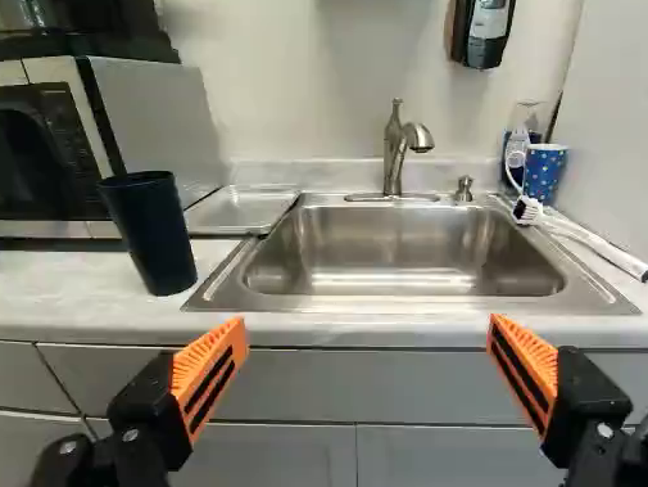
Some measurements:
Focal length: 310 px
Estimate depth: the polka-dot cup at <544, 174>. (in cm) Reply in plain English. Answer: The polka-dot cup at <544, 174> lies at roughly 73.1 cm from the camera.
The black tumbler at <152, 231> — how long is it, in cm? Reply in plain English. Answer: The maximum extent of the black tumbler at <152, 231> is roughly 18.3 cm.
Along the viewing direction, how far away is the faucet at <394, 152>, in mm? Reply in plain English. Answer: Along the camera's viewing axis, the faucet at <394, 152> is 768 mm out.
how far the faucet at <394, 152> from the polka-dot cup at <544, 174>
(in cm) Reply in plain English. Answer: The straight-line distance between the faucet at <394, 152> and the polka-dot cup at <544, 174> is 36.5 cm.
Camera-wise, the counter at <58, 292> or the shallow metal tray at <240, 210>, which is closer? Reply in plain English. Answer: Comparing the counter at <58, 292> and the shallow metal tray at <240, 210>, the smaller distance from the camera belongs to the counter.
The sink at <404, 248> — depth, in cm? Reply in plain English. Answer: The sink at <404, 248> lies at roughly 84.0 cm from the camera.
